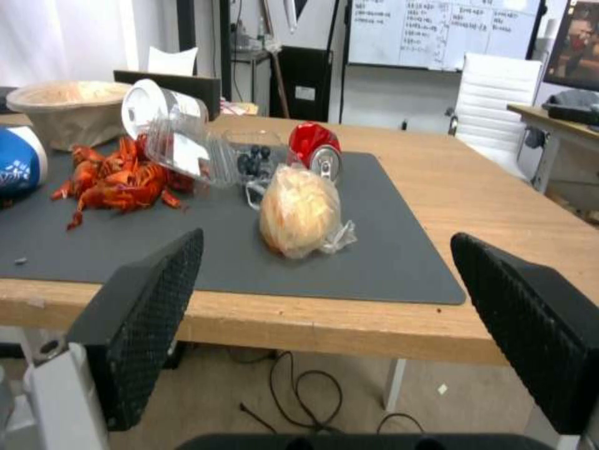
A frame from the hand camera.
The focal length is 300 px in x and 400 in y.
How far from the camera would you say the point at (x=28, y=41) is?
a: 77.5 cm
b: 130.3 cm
a
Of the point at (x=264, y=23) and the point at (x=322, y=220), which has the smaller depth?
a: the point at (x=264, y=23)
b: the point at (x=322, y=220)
b
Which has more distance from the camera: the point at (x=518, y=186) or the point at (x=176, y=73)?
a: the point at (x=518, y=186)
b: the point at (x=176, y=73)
b
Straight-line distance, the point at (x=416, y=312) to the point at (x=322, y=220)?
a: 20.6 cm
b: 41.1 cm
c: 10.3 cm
c
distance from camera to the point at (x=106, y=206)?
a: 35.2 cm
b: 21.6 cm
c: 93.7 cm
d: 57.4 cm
a
